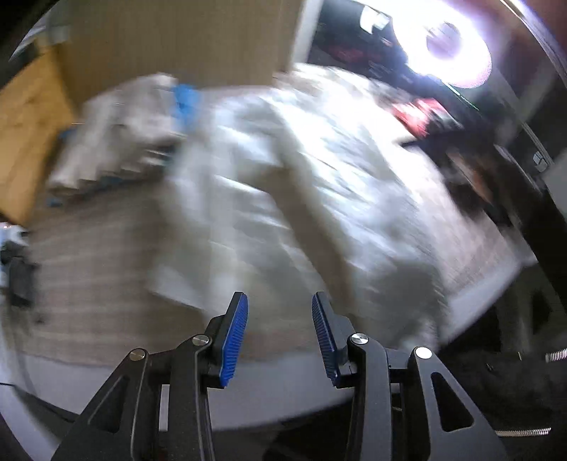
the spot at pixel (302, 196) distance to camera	27.2cm
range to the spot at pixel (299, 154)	30.1cm
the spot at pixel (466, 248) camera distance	28.9cm
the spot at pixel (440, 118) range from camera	38.5cm
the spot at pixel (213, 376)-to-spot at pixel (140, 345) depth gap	11.0cm
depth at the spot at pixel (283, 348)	20.5cm
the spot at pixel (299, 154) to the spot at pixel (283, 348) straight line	25.6cm
